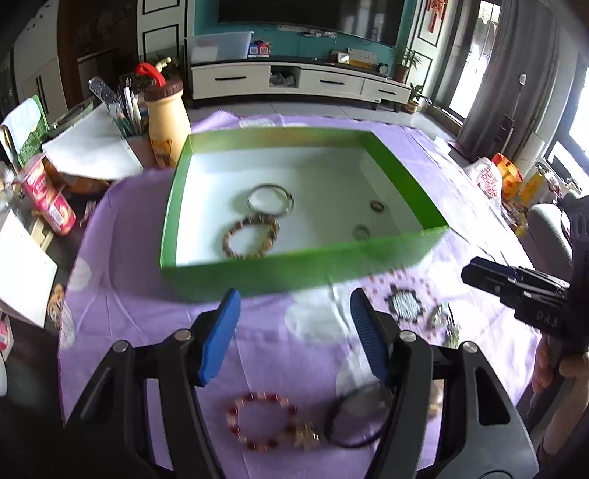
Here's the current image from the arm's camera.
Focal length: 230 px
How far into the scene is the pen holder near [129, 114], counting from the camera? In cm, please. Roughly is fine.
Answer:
Approximately 27 centimetres.
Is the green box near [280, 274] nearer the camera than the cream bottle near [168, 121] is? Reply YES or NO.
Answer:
YES
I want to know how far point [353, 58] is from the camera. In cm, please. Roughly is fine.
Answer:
164 centimetres or so.
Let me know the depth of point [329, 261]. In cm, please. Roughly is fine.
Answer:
I'd estimate 18 centimetres.
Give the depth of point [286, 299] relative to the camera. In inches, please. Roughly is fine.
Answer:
Looks like 8 inches.
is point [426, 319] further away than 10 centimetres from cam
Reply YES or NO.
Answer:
YES
